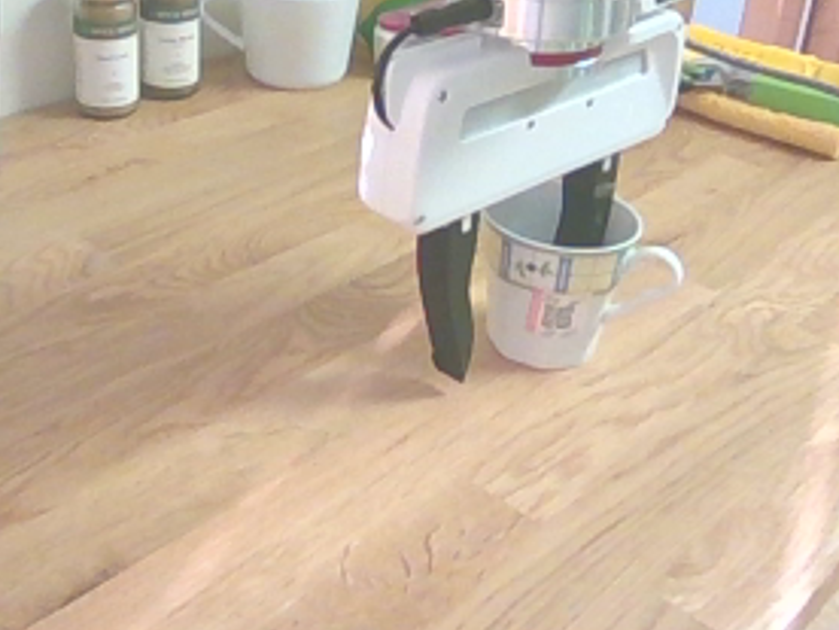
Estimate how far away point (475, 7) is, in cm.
51.8
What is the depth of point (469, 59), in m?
0.508
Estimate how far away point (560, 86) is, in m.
0.559
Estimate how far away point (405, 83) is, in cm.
50.2
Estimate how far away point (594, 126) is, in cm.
58.3
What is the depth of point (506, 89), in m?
0.534
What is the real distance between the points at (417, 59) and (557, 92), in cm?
9.2
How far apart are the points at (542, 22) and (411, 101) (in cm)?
7.0
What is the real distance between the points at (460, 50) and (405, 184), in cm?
6.3
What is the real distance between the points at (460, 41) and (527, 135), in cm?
6.3
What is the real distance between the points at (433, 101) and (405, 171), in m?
0.033
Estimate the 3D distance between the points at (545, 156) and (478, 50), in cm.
8.1
